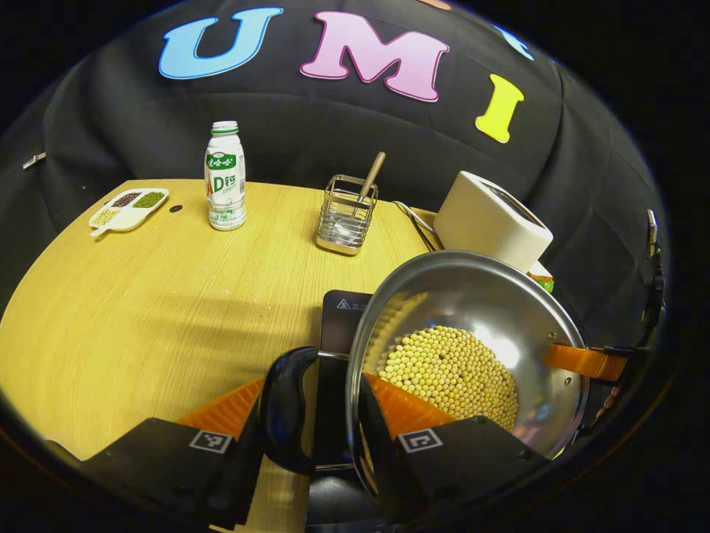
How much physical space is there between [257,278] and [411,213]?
1.280ft

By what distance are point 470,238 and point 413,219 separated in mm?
179

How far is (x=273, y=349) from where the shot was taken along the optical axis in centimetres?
22.7

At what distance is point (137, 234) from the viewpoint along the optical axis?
0.924 feet

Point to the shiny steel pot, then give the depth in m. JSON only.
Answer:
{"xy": [490, 311], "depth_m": 0.253}

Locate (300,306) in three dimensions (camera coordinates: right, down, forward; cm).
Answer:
(-6.6, 5.5, 28.0)

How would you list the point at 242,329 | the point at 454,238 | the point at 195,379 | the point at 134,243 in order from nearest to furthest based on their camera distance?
the point at 195,379 → the point at 242,329 → the point at 134,243 → the point at 454,238

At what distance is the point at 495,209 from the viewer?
1.038 ft

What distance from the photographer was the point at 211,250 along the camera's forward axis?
310 millimetres

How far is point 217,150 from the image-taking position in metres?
0.251

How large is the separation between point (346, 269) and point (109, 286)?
0.362 meters

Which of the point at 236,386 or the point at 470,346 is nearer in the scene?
the point at 236,386

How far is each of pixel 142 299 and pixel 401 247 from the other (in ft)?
1.397

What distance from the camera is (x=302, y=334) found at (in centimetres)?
25.0

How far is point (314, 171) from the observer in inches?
22.44

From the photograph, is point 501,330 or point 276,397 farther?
point 501,330

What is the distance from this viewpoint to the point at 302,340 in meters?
0.244

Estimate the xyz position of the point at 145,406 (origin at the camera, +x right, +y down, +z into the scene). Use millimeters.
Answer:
(-196, 160, 121)
